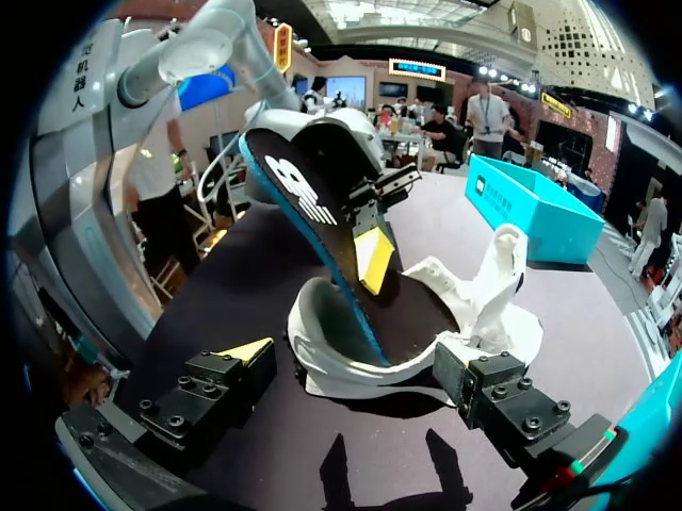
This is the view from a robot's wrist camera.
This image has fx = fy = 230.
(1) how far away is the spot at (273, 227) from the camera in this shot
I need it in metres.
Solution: about 0.472 metres
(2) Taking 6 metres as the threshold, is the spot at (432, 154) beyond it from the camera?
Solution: no
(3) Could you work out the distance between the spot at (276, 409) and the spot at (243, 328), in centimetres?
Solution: about 12.2 centimetres
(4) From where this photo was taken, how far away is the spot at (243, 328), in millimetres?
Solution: about 263 millimetres
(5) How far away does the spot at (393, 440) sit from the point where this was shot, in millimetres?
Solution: about 163 millimetres
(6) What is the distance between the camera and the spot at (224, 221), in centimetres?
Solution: about 198.3 centimetres
